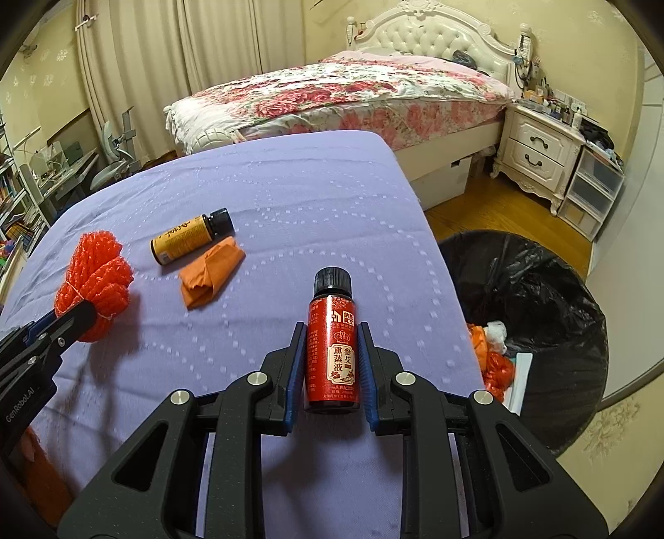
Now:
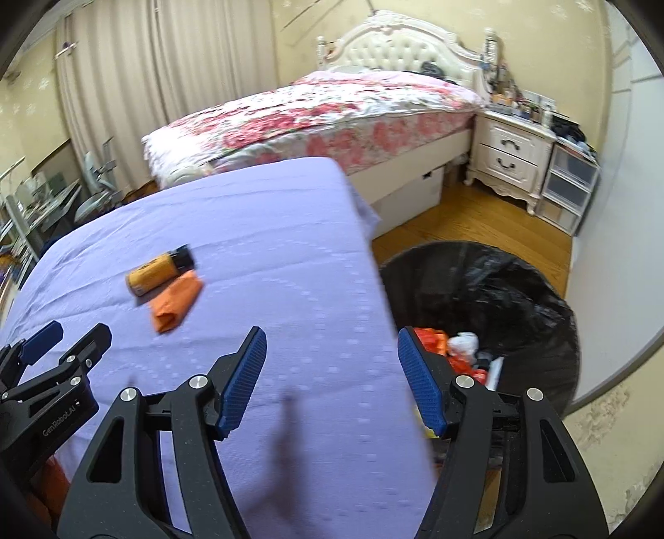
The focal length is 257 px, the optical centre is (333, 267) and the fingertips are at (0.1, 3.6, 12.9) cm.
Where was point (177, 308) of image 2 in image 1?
[213, 280]
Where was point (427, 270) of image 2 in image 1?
[470, 259]
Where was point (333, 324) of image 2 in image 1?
[405, 308]
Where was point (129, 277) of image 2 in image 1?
[154, 242]
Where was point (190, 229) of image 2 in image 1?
[225, 194]
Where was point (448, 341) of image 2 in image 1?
[483, 331]
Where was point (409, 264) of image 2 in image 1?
[453, 250]
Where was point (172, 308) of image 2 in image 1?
[207, 280]
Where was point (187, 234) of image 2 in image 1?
[221, 199]
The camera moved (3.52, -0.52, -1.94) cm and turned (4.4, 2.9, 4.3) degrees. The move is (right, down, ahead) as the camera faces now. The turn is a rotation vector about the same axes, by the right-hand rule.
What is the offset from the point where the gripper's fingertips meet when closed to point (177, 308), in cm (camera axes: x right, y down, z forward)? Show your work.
Match in image 1: (213, 280)
Lens distortion: too large to triangulate
Estimated depth: about 16.8 cm
Right of the camera: about -11.8 cm
Down from the camera: about 3.1 cm
From the fingertips = (right, down, depth) - fingertips = (-11.8, 3.1, 16.8) - (0.1, 3.6, 12.9) = (-11.9, -0.5, 3.9) cm
Would the fingertips close on that exact spot? no
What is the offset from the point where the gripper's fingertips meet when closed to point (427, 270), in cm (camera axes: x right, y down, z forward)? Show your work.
Match in image 1: (470, 259)
Lens distortion: too large to triangulate
Estimated depth: about 32.1 cm
Right of the camera: about 12.4 cm
Down from the camera: about 0.4 cm
From the fingertips = (right, down, depth) - fingertips = (12.4, 0.4, 32.1) - (0.1, 3.6, 12.9) = (12.3, -3.2, 19.2) cm
Would the fingertips close on that exact spot? no
